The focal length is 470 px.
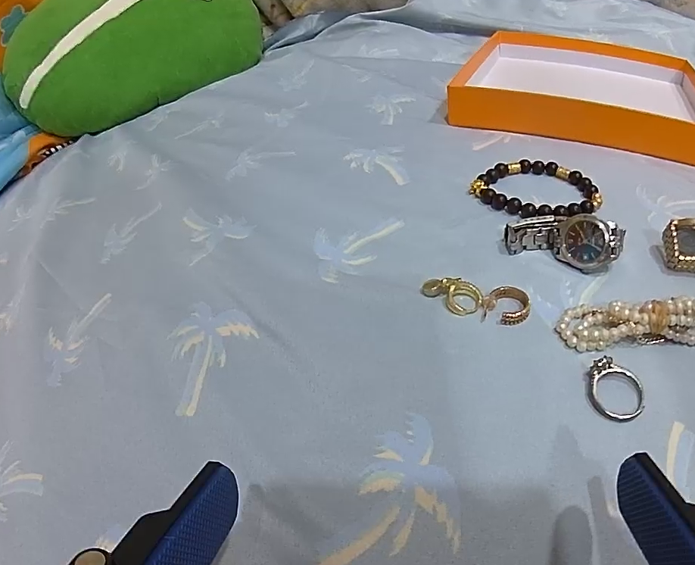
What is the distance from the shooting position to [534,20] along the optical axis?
1.450 feet

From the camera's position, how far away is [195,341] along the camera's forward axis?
190 mm

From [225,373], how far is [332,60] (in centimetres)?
37.9

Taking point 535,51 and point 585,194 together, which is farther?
point 535,51

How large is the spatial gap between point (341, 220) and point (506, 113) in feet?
0.475

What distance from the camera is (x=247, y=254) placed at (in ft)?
0.752

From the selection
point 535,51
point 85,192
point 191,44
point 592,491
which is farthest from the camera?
point 191,44

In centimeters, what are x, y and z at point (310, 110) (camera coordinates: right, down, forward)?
(-3.4, -14.5, 37.5)

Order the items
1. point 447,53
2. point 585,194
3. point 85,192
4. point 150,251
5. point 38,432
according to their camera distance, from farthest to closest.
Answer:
point 447,53 → point 85,192 → point 150,251 → point 585,194 → point 38,432

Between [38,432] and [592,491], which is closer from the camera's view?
[592,491]

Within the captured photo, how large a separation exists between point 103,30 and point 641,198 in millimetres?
585

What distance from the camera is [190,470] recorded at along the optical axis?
14.4 cm

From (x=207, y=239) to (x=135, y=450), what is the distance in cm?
12.5

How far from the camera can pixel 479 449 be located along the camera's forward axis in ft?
0.436

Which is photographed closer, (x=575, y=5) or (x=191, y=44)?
(x=575, y=5)

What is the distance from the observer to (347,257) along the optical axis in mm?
215

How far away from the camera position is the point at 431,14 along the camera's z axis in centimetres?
48.0

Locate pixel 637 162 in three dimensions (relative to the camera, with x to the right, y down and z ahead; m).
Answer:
(0.182, -0.082, 0.251)

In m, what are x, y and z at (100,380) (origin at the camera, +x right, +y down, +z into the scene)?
(-0.111, 0.040, 0.182)

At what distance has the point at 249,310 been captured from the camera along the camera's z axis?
19.8 centimetres

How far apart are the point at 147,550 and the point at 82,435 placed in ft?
0.371

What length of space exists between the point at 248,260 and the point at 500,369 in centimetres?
13.1

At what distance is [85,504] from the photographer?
138mm
